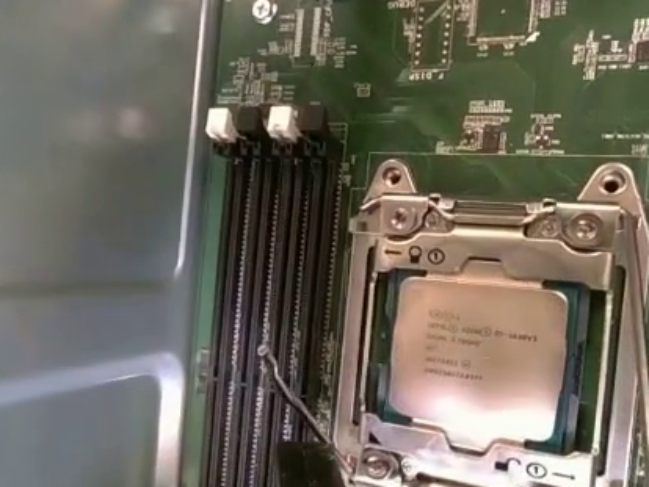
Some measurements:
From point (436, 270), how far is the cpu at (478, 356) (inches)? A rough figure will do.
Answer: Around 1 inch.
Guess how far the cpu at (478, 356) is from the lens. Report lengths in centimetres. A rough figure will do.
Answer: The camera is 16 centimetres from the cpu at (478, 356).
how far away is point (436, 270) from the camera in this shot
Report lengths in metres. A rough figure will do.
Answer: Looks like 0.17 metres.
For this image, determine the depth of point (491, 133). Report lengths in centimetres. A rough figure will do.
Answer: I'd estimate 17 centimetres.
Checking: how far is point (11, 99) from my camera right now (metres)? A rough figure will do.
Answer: 0.13 metres or so.
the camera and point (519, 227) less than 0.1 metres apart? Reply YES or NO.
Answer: NO
